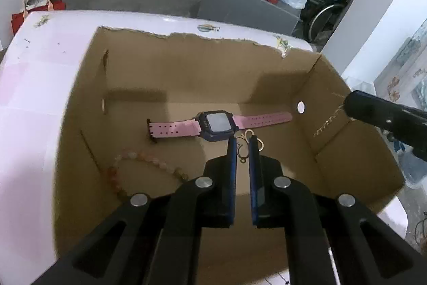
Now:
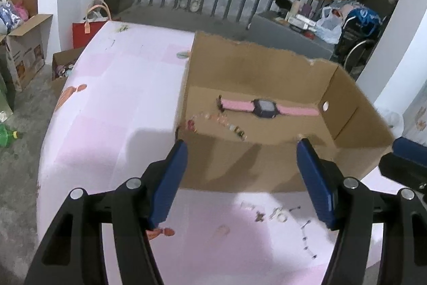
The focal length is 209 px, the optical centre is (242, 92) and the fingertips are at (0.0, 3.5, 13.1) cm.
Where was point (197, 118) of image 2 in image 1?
[120, 161]
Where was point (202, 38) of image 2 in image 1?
[112, 36]
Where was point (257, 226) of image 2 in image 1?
out of view
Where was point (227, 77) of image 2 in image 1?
[161, 84]
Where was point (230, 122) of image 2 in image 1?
[167, 161]
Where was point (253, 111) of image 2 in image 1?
[199, 135]
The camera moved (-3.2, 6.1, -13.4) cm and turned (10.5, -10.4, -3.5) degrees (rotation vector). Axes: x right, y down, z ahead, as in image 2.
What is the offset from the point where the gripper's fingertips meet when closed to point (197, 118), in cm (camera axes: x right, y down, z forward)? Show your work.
In image 1: (120, 161)
Lens distortion: too large to triangulate
Estimated depth ≈ 33.2 cm
Right of the camera ≈ -7.4 cm
Down from the camera ≈ 4.3 cm
Offset = (right, down, depth) - fingertips = (-7.4, 4.3, 33.2) - (0.0, 3.5, 13.1) = (-7.4, 0.8, 20.1) cm
If I closed now, would that point be between the fingertips? no
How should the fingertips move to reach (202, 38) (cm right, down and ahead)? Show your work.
In image 1: (112, 36)
Lens distortion: too large to triangulate
Estimated depth ≈ 34.0 cm
Right of the camera ≈ -6.8 cm
Down from the camera ≈ -9.1 cm
Offset = (right, down, depth) - fingertips = (-6.8, -9.1, 34.0) - (0.0, 3.5, 13.1) = (-6.8, -12.6, 20.9) cm
If I closed now, would that point be between the fingertips? no
